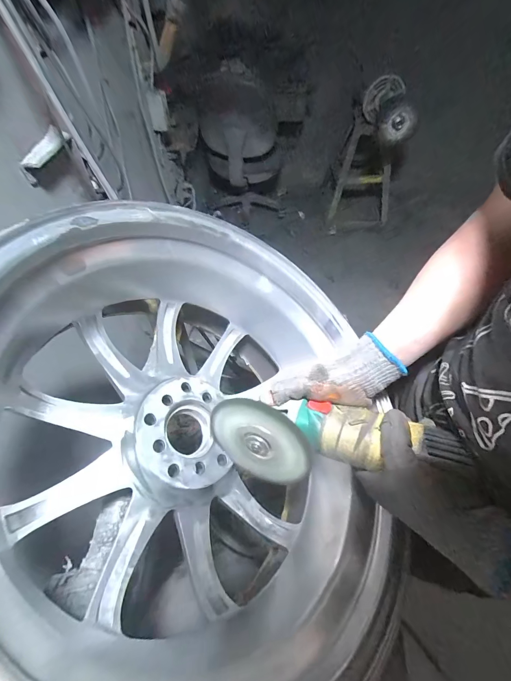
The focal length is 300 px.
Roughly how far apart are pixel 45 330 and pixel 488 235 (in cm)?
47.9

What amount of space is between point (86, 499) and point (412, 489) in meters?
0.34

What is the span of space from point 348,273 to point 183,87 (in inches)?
50.52

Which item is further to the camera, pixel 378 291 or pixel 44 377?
pixel 378 291

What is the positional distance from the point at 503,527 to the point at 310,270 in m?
1.74

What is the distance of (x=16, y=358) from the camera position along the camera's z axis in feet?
1.02

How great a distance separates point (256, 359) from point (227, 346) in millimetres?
81

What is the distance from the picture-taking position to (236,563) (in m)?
0.70

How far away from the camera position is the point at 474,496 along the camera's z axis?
27.7 centimetres

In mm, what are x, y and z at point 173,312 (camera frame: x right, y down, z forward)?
(-131, -45, 487)

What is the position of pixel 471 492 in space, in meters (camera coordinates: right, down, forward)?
(0.198, 0.139, 0.279)

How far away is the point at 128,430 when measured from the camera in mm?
368

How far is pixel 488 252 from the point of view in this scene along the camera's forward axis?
318mm

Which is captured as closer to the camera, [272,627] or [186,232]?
[272,627]

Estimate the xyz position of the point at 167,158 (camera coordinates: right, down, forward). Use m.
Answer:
(-0.316, -0.656, 1.098)

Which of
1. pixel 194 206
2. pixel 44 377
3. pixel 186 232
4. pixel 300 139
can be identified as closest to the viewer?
pixel 186 232

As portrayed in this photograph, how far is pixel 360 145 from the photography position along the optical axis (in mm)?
1565

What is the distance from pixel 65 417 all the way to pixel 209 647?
0.27m

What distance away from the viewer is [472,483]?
28.2 cm

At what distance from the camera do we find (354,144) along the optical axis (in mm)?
1562

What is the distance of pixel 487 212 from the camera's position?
0.32 m

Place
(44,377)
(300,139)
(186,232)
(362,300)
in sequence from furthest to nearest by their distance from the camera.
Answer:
(362,300) → (300,139) → (44,377) → (186,232)

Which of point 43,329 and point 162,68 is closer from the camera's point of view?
point 43,329
